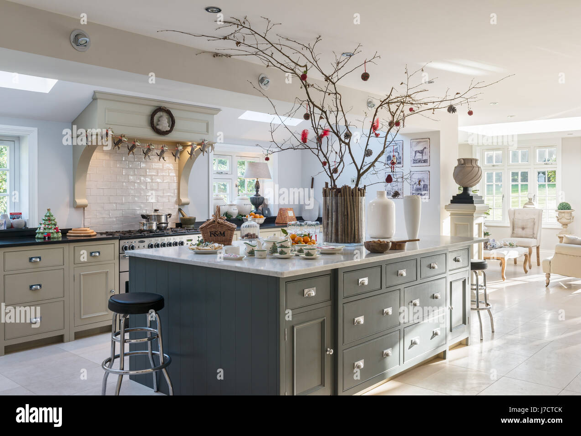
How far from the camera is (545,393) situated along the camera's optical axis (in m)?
3.32

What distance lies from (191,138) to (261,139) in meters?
1.79

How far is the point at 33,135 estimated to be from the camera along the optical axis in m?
5.07

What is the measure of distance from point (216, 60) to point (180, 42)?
1.24ft

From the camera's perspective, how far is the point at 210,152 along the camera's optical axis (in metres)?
6.41

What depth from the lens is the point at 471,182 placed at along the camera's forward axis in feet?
20.8

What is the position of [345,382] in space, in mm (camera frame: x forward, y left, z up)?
(2999, -344, -1020)

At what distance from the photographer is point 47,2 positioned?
2992 millimetres

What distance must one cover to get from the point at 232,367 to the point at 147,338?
659mm

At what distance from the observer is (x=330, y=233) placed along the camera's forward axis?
12.1 feet

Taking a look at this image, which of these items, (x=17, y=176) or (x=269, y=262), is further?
(x=17, y=176)

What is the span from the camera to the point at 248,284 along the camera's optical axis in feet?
8.93

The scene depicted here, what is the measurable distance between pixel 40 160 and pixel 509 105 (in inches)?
230

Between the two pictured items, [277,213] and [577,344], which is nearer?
[577,344]

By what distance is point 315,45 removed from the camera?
3923mm

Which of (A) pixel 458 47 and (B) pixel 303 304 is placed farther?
(A) pixel 458 47

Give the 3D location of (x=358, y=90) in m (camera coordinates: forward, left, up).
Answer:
(5.55, -0.78, 1.46)

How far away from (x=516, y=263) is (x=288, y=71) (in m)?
6.97

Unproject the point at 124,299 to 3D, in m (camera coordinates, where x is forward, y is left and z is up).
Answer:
(3.00, 1.03, -0.51)

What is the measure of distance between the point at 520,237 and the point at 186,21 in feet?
26.7

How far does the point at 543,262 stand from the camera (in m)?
7.20

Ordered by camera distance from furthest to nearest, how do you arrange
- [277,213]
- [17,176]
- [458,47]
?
[277,213] > [17,176] > [458,47]

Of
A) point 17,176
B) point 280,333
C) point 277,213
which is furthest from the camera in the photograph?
point 277,213
